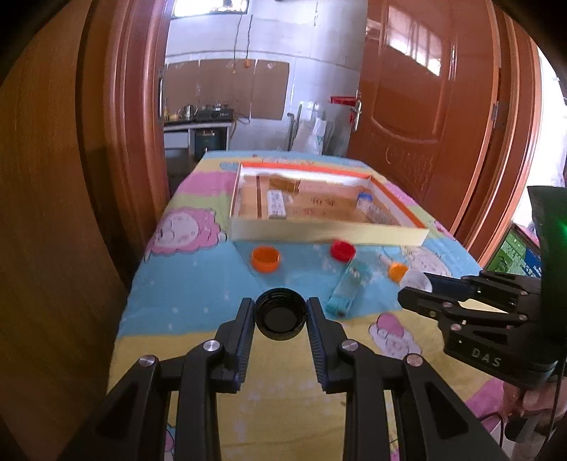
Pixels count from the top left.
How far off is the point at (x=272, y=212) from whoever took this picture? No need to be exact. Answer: 30 centimetres
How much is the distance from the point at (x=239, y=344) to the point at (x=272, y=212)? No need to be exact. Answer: 23 centimetres
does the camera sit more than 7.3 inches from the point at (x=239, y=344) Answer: no
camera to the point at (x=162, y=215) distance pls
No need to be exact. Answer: 29 centimetres
